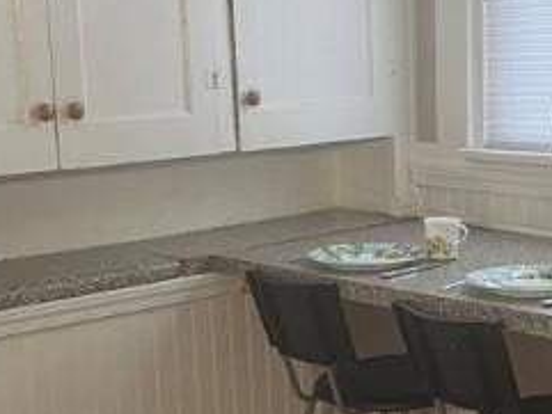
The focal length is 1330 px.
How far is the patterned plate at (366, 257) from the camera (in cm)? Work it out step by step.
Endpoints: (306, 256), (427, 256)
Physical size ~ 25.2 cm
Size in the image = 427 - 306 = 121 px
Depth = focal length * physical size / size in the image = 1330 * 25.2 / 121 = 277.0 cm
